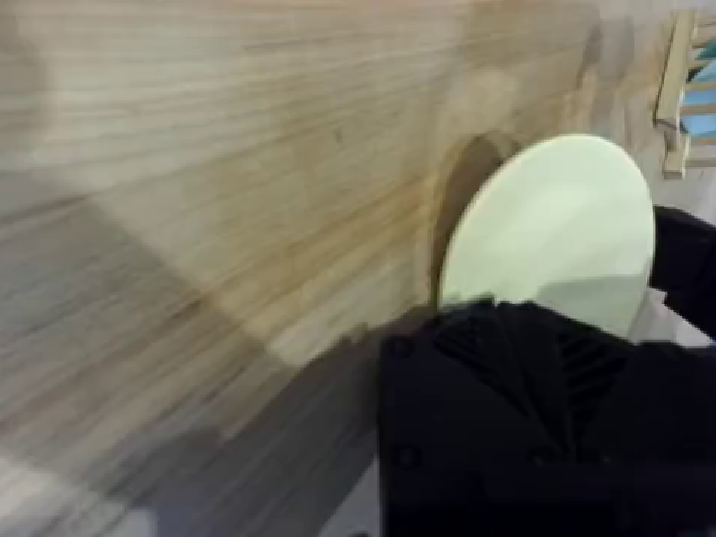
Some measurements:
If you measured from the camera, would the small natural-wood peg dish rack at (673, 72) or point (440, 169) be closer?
point (440, 169)
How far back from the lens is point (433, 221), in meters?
0.179
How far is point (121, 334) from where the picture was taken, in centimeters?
10.5
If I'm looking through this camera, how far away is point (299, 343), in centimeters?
14.3
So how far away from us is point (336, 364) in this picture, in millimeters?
156
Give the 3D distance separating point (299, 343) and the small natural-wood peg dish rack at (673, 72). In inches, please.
18.0
